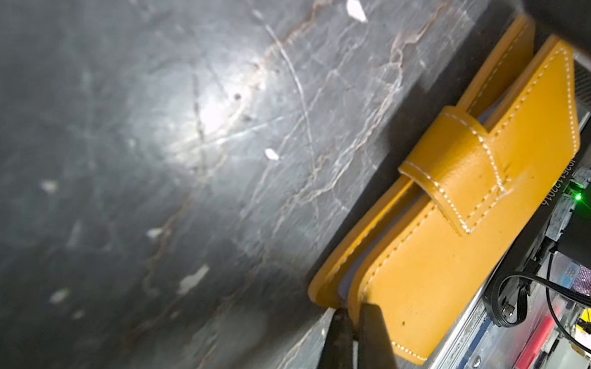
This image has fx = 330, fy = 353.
Q1. In this picture, how far from the camera is the spot at pixel column 217, row 213?
A. 123 mm
B. 222 mm
C. 68 mm
A1. C

Q2. Let me know whether the spot at pixel column 525, row 88 is farther from the camera than 200 mm.
A. Yes
B. No
A2. B

Q3. In three-dimensional space, how far apart are the spot at pixel column 302, row 16 and the spot at pixel column 508, row 210?
A. 188 mm
B. 98 mm
C. 51 mm
A3. B

Q4. Tell me the distance between the camera and the spot at pixel column 125, row 349.
A. 70 mm
B. 108 mm
C. 45 mm
A4. A

